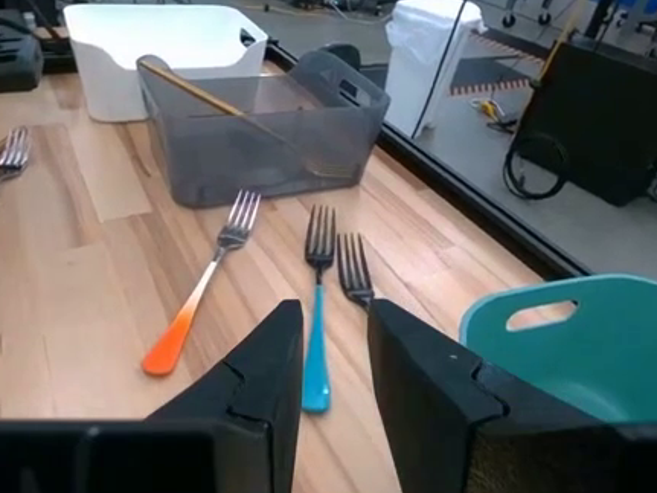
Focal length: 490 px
Question: If the wrist camera were rolled a full turn about its viewing axis before the shot, which side of the slim metal fork at x=162, y=357 would the blue-handled fork at x=320, y=234 appear on, right or left?
a: right b: left
Answer: a

Question: From the camera's view, does putting your hand on the left side of the slim metal fork at x=162, y=357 and pushing move the slim metal fork at x=162, y=357 toward the blue-handled fork at x=320, y=234?
a: no b: yes
Answer: b

Question: Which way should the teal plastic bin at x=645, y=359 slide to get farther from the centre of the photo, right or left?
a: right b: left
Answer: a

